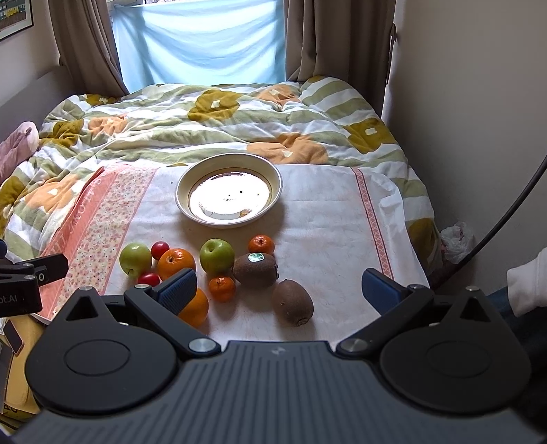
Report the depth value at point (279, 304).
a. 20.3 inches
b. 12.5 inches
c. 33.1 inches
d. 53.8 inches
b
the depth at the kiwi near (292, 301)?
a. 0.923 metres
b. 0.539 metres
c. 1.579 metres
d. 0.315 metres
d
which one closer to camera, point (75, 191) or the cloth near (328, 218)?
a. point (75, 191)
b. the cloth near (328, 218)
b
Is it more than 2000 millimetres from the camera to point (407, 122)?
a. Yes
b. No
b
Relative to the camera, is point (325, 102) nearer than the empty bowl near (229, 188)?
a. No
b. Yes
a
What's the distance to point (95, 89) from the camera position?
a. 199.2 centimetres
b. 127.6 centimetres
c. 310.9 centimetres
b
